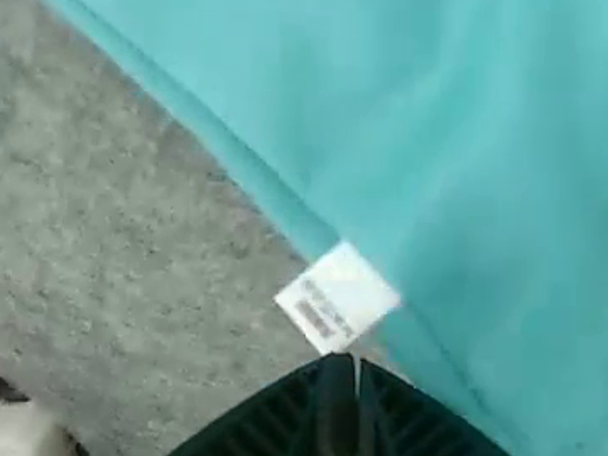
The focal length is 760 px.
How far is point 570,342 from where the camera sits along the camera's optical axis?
0.138 meters

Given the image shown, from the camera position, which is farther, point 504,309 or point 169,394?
point 169,394

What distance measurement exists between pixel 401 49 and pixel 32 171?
3.38 inches

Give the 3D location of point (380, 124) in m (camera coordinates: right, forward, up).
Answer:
(0.013, 0.127, 0.017)

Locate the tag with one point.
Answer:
[338,301]

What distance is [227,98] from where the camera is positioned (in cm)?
13.4

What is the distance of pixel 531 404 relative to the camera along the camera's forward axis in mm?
142

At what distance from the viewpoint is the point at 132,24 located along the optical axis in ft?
0.435

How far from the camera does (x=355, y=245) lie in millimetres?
139

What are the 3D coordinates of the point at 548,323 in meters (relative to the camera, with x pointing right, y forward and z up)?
(0.045, 0.138, -0.018)

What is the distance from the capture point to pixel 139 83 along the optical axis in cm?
13.9

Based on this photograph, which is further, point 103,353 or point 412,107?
point 103,353

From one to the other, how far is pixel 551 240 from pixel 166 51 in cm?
7.3

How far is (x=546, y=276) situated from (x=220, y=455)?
0.214 feet

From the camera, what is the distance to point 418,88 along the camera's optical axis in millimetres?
121

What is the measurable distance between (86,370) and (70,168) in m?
0.064

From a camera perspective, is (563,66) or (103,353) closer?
(563,66)

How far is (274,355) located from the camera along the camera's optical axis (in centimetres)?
17.5
